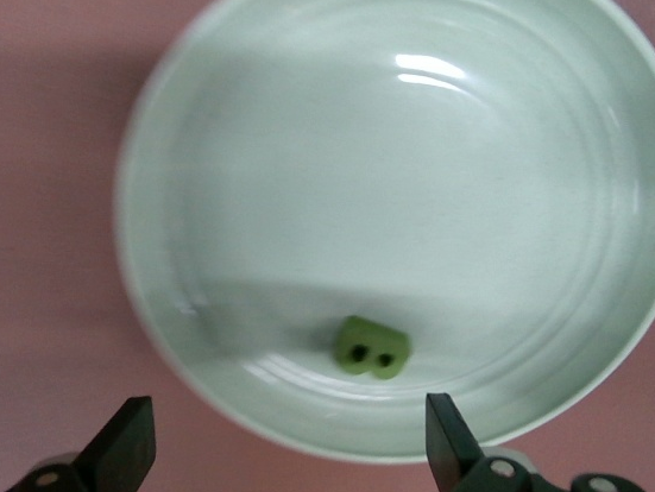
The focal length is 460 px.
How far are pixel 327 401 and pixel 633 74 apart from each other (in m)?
0.169

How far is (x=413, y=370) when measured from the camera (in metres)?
0.209

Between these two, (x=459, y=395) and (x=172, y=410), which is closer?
(x=459, y=395)

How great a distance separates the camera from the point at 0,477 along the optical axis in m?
0.252

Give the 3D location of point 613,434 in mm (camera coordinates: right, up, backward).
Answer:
(139, -91, -225)

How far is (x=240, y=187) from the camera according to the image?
17.9 cm

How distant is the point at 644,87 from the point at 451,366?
0.130m

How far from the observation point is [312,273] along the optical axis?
19.3cm

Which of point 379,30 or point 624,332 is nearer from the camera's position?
point 379,30

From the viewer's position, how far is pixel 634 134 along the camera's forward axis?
15.4cm

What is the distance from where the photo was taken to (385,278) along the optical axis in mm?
193

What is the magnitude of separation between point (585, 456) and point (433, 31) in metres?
0.215

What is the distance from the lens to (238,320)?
7.80 inches

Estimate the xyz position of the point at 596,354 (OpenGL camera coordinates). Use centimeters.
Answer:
(10.5, -4.3, -18.2)

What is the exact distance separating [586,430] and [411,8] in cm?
20.8

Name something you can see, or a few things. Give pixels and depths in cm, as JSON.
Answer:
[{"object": "green letter", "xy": [372, 347], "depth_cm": 19.9}]

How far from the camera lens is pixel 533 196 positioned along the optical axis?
17.7cm

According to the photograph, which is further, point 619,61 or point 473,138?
point 473,138
